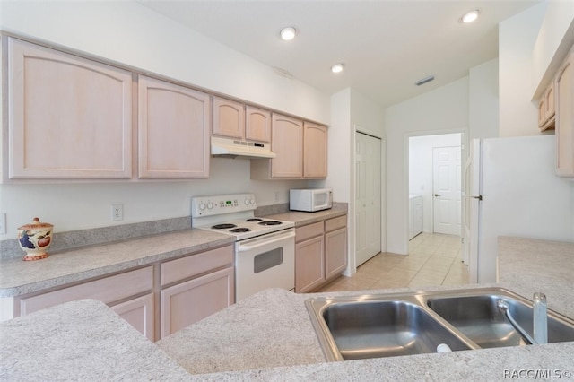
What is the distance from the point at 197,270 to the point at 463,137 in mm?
4063

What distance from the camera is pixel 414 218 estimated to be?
19.2 feet

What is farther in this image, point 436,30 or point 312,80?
point 312,80

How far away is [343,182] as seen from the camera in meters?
3.56

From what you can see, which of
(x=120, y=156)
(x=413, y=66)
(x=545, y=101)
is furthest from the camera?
(x=413, y=66)

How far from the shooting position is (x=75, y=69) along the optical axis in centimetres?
150

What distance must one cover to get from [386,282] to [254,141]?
2388 millimetres

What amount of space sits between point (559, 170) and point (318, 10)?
1.96 m

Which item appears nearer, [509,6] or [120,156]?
[120,156]

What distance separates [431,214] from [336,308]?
618 centimetres

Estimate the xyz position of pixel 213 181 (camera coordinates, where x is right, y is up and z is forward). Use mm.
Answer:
(-710, 91, 2611)

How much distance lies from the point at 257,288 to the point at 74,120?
1696 mm

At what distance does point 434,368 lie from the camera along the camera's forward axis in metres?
0.49

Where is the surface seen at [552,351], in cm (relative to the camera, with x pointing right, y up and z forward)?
(54, -32, 55)

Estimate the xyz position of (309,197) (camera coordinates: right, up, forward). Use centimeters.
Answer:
(28, -8, 325)

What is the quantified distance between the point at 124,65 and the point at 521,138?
2.83 metres

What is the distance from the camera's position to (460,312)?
3.43 ft

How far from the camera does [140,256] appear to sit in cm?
154

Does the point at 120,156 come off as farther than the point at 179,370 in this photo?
Yes

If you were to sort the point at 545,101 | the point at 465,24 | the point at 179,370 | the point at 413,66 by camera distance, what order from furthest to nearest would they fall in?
the point at 413,66 → the point at 465,24 → the point at 545,101 → the point at 179,370

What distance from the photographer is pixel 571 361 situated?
51cm

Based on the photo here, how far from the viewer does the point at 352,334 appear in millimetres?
981

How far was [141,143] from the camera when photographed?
1.77m
